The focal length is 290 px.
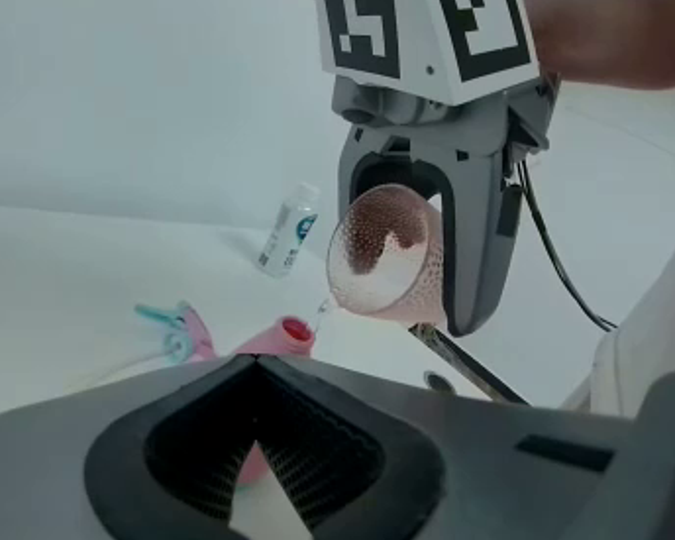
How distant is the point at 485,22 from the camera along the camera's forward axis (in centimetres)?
8.8

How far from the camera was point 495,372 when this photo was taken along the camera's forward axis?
92.40 inches

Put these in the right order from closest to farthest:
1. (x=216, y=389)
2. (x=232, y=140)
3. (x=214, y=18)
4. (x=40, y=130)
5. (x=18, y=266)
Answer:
(x=216, y=389) → (x=18, y=266) → (x=40, y=130) → (x=214, y=18) → (x=232, y=140)

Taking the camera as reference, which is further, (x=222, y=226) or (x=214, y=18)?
(x=222, y=226)

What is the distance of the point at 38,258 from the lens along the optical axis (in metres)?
0.252

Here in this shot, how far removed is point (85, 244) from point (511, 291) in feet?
8.082

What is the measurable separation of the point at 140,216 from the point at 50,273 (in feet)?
0.912

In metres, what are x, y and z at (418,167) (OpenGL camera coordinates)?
(0.045, 0.053, -0.155)

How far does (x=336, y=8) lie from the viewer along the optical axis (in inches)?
4.22

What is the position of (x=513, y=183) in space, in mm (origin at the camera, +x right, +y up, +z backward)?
(87, 38, -138)

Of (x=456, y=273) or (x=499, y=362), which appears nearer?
(x=456, y=273)

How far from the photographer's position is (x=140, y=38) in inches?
12.15

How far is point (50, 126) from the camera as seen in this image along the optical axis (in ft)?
0.929

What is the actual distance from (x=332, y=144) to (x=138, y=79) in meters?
0.547

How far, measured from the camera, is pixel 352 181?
0.202 m

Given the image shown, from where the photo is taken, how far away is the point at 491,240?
138mm

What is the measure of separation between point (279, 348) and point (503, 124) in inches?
6.59

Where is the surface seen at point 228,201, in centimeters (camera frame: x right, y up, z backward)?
(-25.0, 15.8, -64.3)

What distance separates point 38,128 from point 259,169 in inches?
18.74

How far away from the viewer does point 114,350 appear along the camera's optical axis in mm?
244

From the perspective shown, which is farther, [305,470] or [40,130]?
[40,130]

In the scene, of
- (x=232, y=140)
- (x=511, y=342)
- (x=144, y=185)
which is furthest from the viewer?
(x=511, y=342)

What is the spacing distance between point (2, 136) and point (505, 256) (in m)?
0.612
